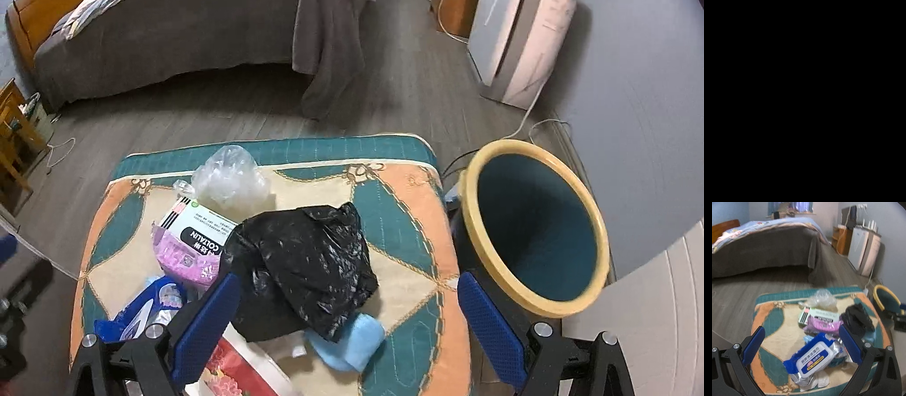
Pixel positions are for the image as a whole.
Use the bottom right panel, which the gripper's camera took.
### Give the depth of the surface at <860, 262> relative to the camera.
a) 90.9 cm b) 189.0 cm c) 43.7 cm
a

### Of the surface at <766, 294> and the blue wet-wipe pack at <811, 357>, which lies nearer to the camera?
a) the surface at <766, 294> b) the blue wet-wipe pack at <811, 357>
b

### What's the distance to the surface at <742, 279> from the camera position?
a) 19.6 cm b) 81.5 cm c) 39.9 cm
b

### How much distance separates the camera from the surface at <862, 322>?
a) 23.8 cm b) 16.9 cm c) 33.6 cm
a

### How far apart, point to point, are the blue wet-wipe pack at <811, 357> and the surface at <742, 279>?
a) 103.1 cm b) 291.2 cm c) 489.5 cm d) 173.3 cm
a

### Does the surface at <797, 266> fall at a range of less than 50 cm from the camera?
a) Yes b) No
b

